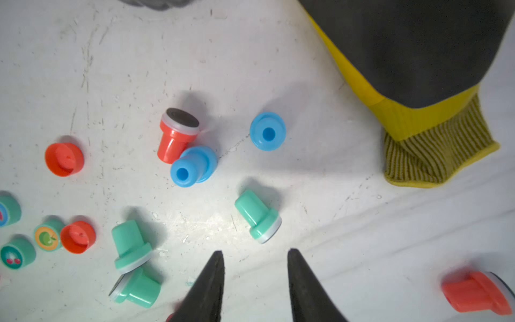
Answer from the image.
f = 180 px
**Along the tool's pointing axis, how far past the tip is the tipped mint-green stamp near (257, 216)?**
1.6 in

